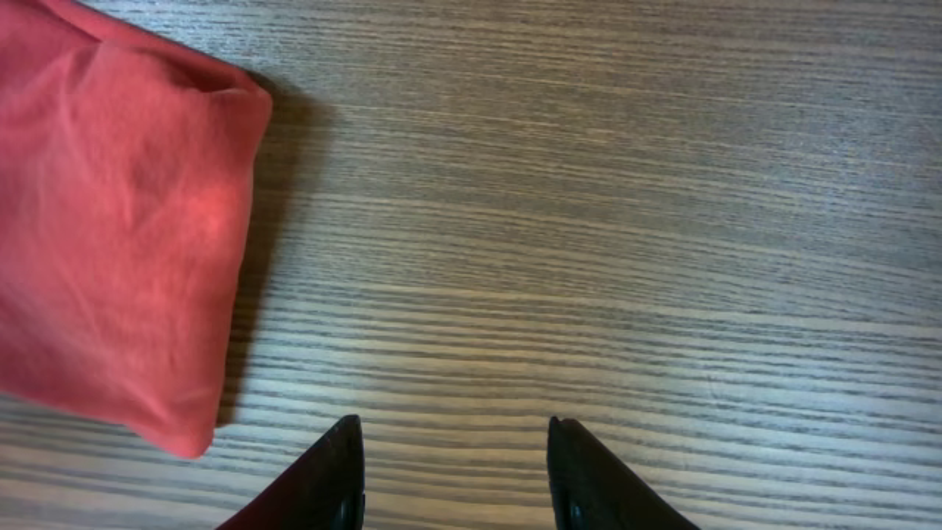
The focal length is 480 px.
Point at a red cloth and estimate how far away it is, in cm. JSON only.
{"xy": [136, 118], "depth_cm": 14.6}
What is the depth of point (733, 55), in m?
0.157
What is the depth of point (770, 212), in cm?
17.0
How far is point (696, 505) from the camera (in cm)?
20.8
